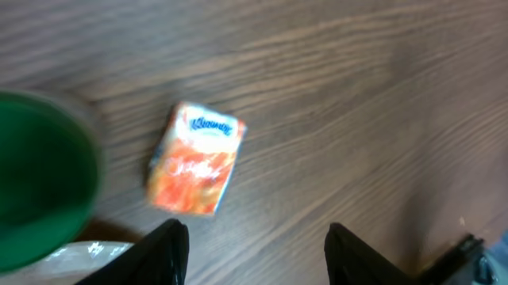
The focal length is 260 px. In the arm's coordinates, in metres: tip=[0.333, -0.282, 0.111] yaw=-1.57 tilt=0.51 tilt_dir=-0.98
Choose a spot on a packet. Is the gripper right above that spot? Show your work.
Packet: at (194, 157)
Where the gripper would land: (198, 170)
Gap right in the picture: about -0.002 m
Gap up in the picture: about 0.010 m
Picture right, in the arm's axes = (cos(yaw), sin(yaw)) = (cos(-1.57), sin(-1.57)) = (0.001, -1.000)
Picture up, in the arm's axes = (-sin(yaw), cos(yaw)) = (1.000, 0.001)
Move = gap right * picture right + gap up * picture up = -0.002 * (0.001, -1.000) + 0.010 * (1.000, 0.001) = (0.010, 0.002) m
Goal = tip + move = (0.333, -0.282) + (0.010, 0.002) = (0.343, -0.280) m
Distance to move = sqrt(0.010^2 + 0.002^2) = 0.010 m
Lined up (within 0.02 m)? 0.010 < 0.02, so yes
